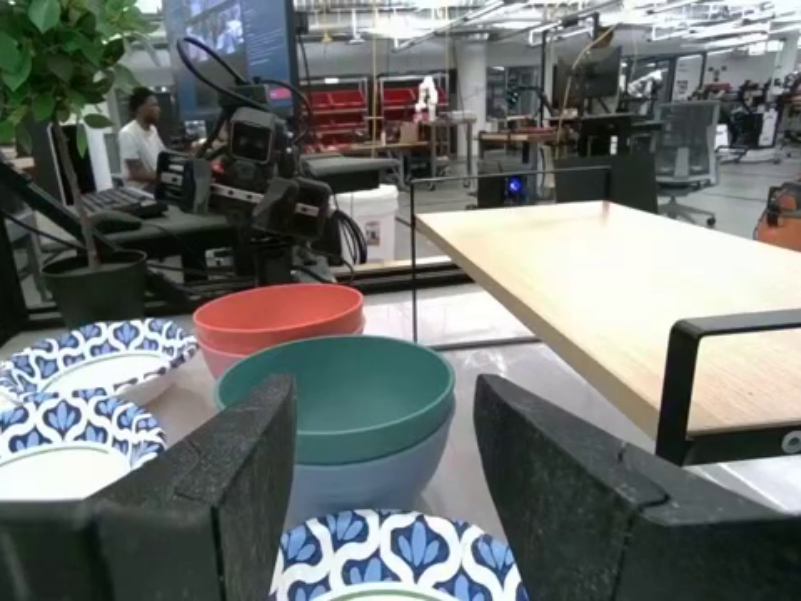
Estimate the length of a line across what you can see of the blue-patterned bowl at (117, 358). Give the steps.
Physical span ≈ 17.6 cm
Edge pixels: (5, 362), (186, 362)
Span in pixels = 186 - 5 = 181 px
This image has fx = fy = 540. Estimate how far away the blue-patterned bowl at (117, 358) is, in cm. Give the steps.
Depth = focal length × physical span / span in pixels = 540 × 17.6 / 181 = 52.5 cm
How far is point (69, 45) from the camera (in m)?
0.490
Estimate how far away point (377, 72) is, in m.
3.491
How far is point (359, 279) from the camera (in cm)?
79.9
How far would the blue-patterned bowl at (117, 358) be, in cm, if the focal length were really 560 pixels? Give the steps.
Depth = focal length × physical span / span in pixels = 560 × 17.6 / 181 = 54.5 cm
